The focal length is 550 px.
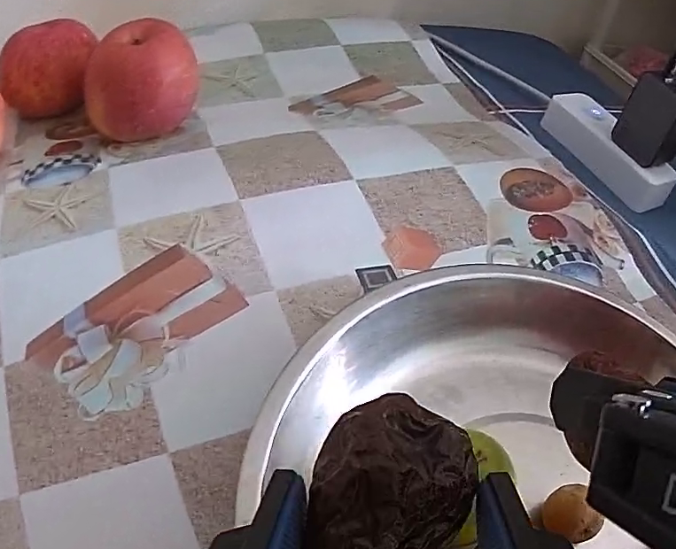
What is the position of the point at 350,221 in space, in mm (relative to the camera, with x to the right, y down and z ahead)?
(6, -27, 276)

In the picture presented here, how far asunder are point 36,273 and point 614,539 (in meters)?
0.284

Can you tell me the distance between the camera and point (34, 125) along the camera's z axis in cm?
32.7

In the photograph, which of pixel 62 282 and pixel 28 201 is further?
pixel 28 201

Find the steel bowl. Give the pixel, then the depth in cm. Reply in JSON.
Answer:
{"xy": [447, 329], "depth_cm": 22.9}

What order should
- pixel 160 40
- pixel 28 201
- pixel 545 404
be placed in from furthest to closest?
pixel 160 40, pixel 28 201, pixel 545 404

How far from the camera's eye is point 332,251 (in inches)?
10.32

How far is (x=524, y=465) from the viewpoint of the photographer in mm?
204

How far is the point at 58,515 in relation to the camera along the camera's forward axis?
0.167 metres

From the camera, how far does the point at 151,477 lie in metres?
0.183

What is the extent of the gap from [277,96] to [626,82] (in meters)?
0.397

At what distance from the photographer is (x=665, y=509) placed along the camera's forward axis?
0.180 feet

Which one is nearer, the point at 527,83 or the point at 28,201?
the point at 28,201

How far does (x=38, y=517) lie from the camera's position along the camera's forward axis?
0.541 feet

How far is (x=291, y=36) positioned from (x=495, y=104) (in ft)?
0.569

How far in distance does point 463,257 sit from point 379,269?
0.154 feet

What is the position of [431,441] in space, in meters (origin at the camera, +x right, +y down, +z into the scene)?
(0.019, 0.033, 0.104)

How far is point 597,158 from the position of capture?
1.182 feet

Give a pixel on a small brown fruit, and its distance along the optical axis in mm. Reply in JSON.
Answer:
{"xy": [571, 513], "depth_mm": 172}

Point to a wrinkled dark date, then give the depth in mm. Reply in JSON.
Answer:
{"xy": [385, 524], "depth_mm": 97}
